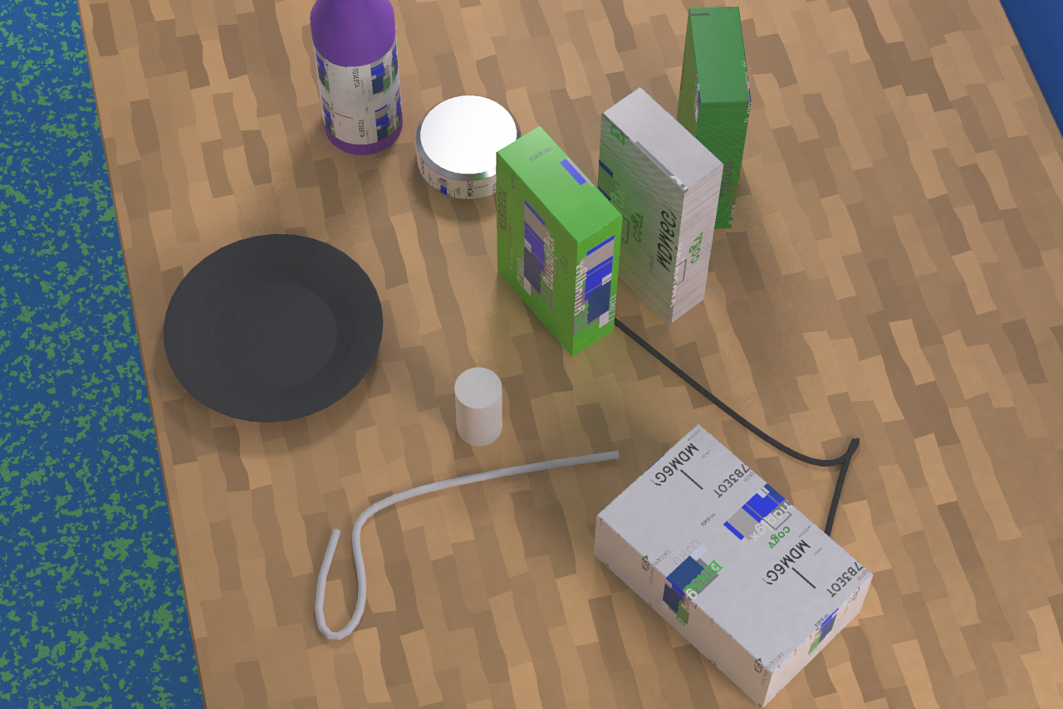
Operator: How far is the plate at x=273, y=328 from me, looking through this camera? In feet, please. Answer in a sentence.
Robot: Measured from the camera, the plate at x=273, y=328 is 5.3ft away.
Operator: How far away does the cylinder at x=478, y=406 sit from the point where this was shot? In feet, please. Answer in a sentence.
Robot: The distance between the camera and the cylinder at x=478, y=406 comes out to 5.0ft.
Operator: So how far away from us is the box at x=557, y=240 in this picture? In feet, please. Answer in a sentence.
Robot: In this image, the depth of the box at x=557, y=240 is roughly 4.9ft.
Operator: Tell me the distance from the viewpoint to the spot at pixel x=353, y=341. In feet, please. Answer in a sentence.
Robot: In camera coordinates, the spot at pixel x=353, y=341 has a depth of 5.3ft.
